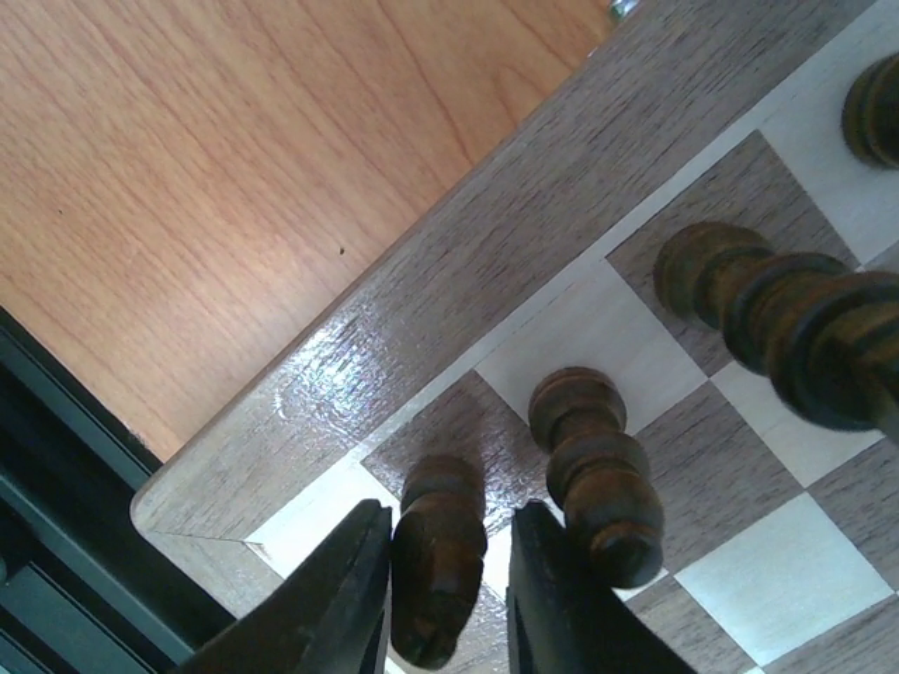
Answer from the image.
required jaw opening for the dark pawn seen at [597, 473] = 0.5 inches
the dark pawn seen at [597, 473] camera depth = 2.8 inches
